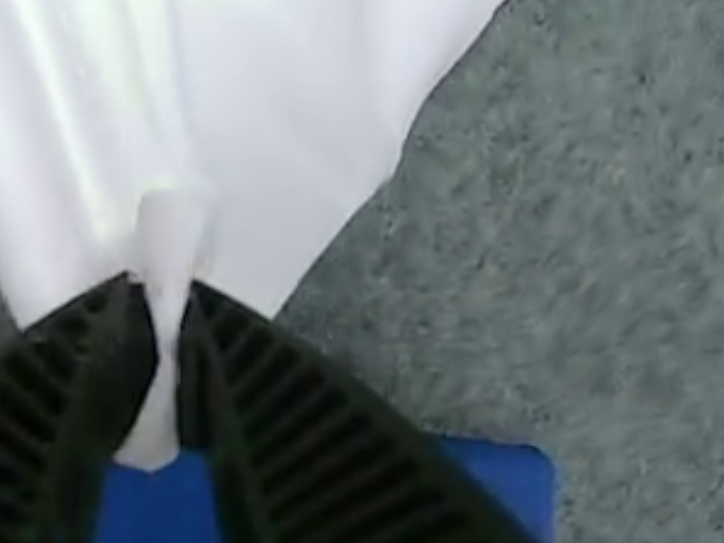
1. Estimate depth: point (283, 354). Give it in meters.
~0.118 meters
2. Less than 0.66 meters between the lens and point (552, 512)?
yes
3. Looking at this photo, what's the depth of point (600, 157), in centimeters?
~30.0 centimeters
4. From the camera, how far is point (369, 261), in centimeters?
~26.3 centimeters
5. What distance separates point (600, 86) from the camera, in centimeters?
~29.4 centimeters
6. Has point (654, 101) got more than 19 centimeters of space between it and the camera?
yes
